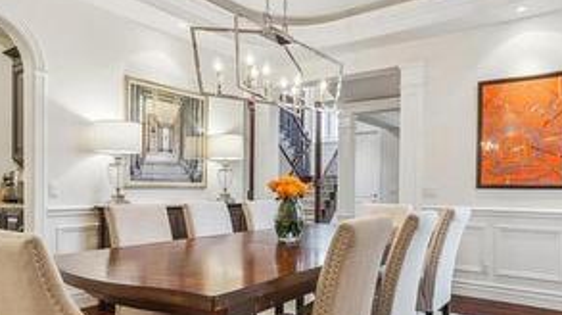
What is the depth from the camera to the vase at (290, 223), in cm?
258.4
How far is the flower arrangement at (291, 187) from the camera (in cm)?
251.8
